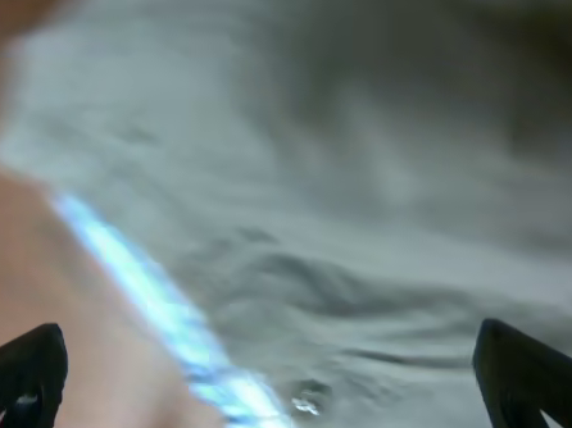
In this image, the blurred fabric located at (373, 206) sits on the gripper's right.
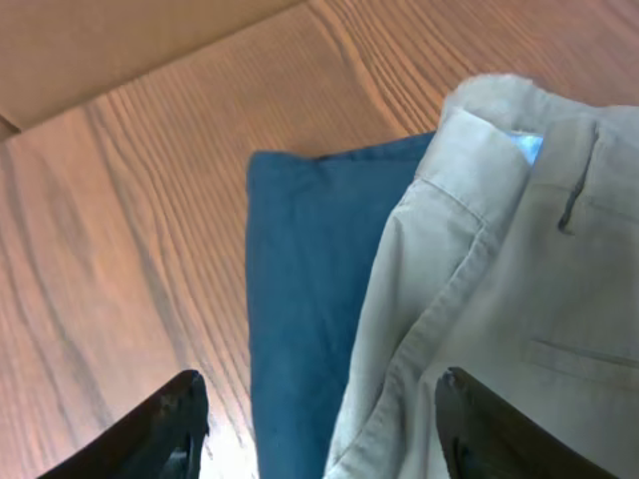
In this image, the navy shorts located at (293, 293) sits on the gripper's left.
